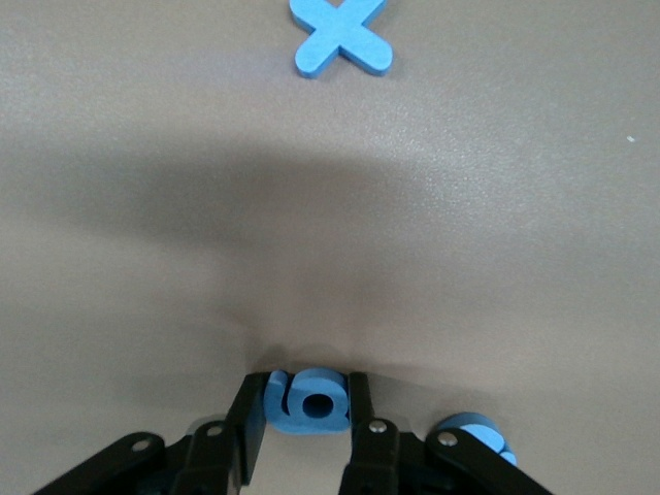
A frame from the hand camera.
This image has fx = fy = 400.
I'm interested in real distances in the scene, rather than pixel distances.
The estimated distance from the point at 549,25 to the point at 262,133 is 0.102 m.
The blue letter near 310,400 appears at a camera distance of 0.152 m.
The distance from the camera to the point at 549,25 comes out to 0.131 m.
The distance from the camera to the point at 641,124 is 0.136 m.
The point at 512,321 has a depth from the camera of 0.149 m.
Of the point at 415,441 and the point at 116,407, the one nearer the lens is the point at 415,441.
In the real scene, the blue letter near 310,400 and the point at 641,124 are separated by 0.153 m, point to point.
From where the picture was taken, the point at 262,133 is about 0.138 m away.
